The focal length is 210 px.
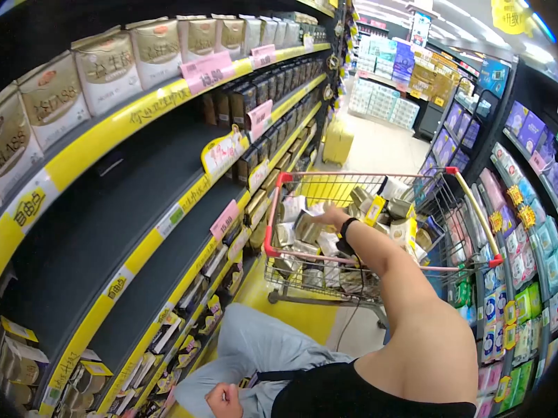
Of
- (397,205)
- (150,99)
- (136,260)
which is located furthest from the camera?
(397,205)

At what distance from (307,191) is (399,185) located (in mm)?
1021

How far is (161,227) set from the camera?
1.305 feet

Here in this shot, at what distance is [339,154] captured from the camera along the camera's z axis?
1856mm

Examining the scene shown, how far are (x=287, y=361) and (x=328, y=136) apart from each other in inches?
66.92

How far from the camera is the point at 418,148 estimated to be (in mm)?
2405

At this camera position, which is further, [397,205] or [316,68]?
[316,68]

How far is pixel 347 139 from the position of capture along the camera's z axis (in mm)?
1721

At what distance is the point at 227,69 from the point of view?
1.244 feet

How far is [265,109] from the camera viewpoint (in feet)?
2.214

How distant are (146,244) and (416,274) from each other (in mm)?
516

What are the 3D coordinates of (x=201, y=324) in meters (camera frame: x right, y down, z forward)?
(-0.308, 0.478, 0.740)

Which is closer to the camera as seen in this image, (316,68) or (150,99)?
(150,99)

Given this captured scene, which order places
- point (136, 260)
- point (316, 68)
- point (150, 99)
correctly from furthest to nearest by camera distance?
point (316, 68) → point (136, 260) → point (150, 99)

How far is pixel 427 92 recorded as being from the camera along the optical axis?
6.780 ft

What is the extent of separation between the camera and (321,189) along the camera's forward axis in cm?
170.9

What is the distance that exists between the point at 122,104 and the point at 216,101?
39.8 cm

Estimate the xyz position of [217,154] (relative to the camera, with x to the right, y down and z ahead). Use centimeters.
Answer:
(-15.7, -14.1, 52.5)

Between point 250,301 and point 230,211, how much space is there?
0.609m

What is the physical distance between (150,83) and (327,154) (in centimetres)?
180.2

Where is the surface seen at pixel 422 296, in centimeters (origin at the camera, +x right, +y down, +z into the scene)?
(22.0, 13.6, 25.3)

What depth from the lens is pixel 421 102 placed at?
2.250 meters

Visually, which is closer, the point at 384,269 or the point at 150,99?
the point at 150,99
